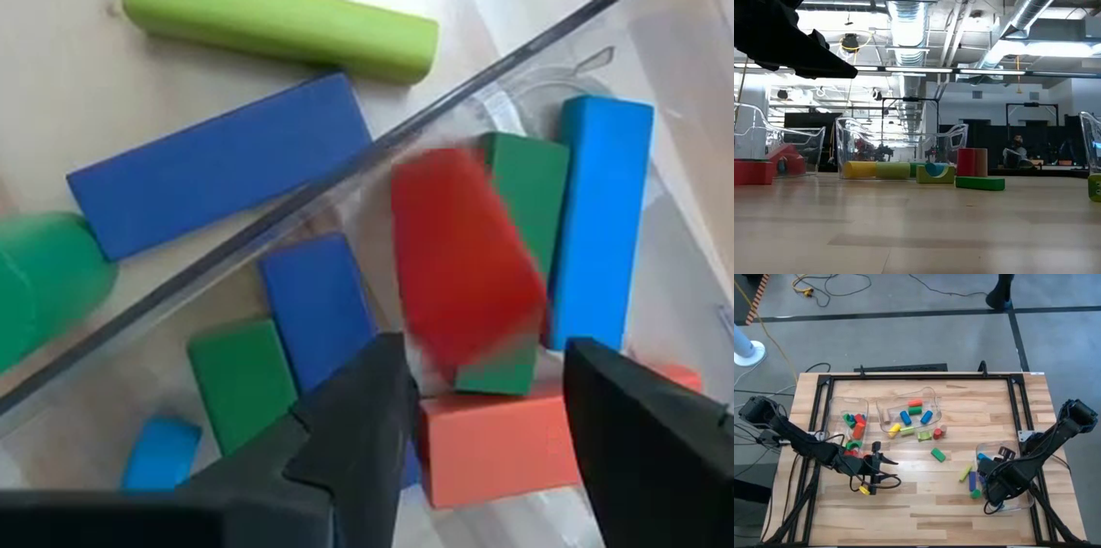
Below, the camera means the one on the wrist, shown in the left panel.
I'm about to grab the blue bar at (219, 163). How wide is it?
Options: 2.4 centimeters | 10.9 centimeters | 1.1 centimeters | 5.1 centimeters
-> 2.4 centimeters
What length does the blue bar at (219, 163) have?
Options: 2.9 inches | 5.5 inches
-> 2.9 inches
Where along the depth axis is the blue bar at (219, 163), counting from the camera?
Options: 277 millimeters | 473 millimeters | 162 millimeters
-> 162 millimeters
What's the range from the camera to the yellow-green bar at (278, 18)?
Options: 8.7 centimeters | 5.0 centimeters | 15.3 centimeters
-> 15.3 centimeters
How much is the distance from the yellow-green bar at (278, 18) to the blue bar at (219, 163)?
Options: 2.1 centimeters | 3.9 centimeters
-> 3.9 centimeters
